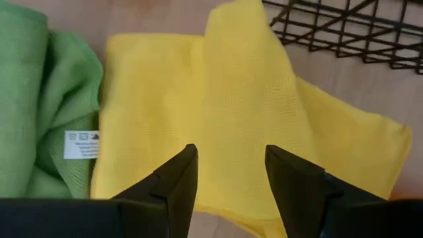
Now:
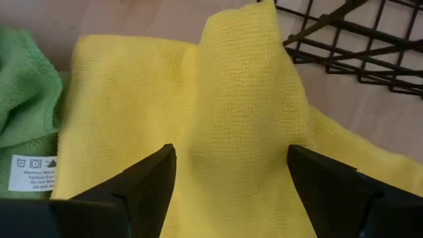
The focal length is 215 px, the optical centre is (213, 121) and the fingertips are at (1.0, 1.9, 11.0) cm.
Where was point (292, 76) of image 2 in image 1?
[281, 56]
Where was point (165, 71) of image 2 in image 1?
[178, 59]
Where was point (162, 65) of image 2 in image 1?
[175, 54]
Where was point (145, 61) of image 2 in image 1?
[163, 52]
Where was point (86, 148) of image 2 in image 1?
[121, 124]
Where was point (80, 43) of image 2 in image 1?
[111, 41]
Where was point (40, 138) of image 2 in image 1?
[85, 116]
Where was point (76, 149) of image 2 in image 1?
[114, 124]
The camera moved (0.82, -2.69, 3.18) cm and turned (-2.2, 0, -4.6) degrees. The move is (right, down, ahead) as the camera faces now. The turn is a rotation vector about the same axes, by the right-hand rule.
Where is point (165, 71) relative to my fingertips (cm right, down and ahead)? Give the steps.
In image 1: (178, 59)
Lens distortion: small
Without the rotation = (178, 59) rotated by (2.2, 0, 4.6) degrees = (183, 47)
Shift in y = 47 − 71 = -24 px
Pixels from centre = 47 − 121 = -74 px
Depth = (focal length × move down − pixels from centre × move ahead) ÷ shift = (215 × (-2.69) − (-74) × 3.18) ÷ (-24) = (-578.35 − (-235.32)) ÷ (-24) = -343.03 ÷ (-24) = 14.3 cm
Right of the camera = (x − centre x) × depth ÷ focal length = (165 − 213) × 14.3 ÷ 215 = -3.2 cm
Down from the camera = (y − centre y) × depth ÷ focal length = (71 − 121) × 14.3 ÷ 215 = -3.3 cm
From the fingertips = (right, down, depth) − fingertips = (-3.2, -3.3, 14.3) − (1.0, 1.9, 11.0) = (-4.2, -5.2, 3.3) cm
Between the fingers? no
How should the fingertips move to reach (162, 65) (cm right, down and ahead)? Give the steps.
In image 1: (175, 54)
Lens distortion: small
Without the rotation = (175, 54) rotated by (2.2, 0, 4.6) degrees = (180, 42)
Shift in y = 42 − 65 = -23 px
Pixels from centre = 42 − 121 = -79 px
Depth = (focal length × move down − pixels from centre × move ahead) ÷ shift = (215 × (-2.69) − (-79) × 3.18) ÷ (-23) = (-578.35 − (-251.22)) ÷ (-23) = -327.13 ÷ (-23) = 14.2 cm
Right of the camera = (x − centre x) × depth ÷ focal length = (162 − 213) × 14.2 ÷ 215 = -3.4 cm
Down from the camera = (y − centre y) × depth ÷ focal length = (65 − 121) × 14.2 ÷ 215 = -3.7 cm
From the fingertips = (right, down, depth) − fingertips = (-3.4, -3.7, 14.2) − (1.0, 1.9, 11.0) = (-4.4, -5.6, 3.2) cm
Between the fingers? no
